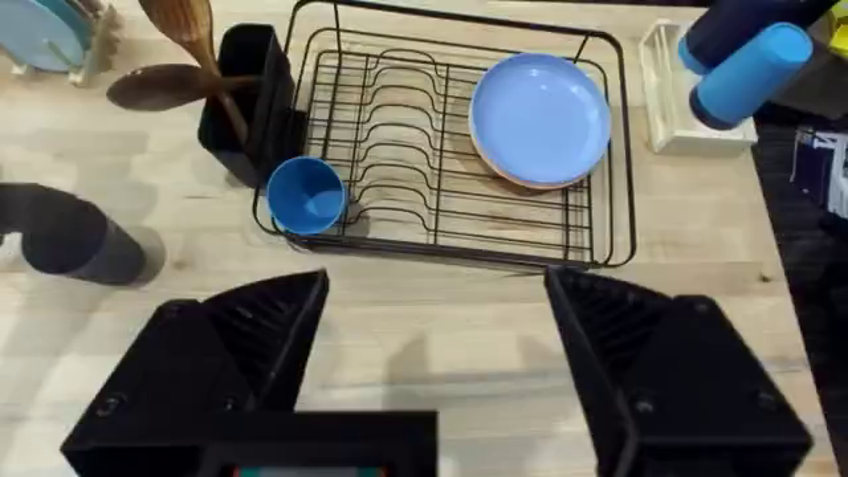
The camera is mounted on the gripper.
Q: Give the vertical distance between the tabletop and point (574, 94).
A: It's 5.2 centimeters up.
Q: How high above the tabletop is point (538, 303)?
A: Its height is 0.0 centimeters.
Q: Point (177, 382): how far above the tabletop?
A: It's 45.4 centimeters up.
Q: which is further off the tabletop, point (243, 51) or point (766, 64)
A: It's point (766, 64).
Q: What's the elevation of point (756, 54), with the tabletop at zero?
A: It's 15.7 centimeters up.
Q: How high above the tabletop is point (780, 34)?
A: It's 17.4 centimeters up.
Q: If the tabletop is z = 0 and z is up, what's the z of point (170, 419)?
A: Its height is 46.1 centimeters.
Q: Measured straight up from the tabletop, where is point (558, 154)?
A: It's 3.9 centimeters up.
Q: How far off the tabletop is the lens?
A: It's 56.4 centimeters up.
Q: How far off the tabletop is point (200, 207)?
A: Its height is 0.0 centimeters.
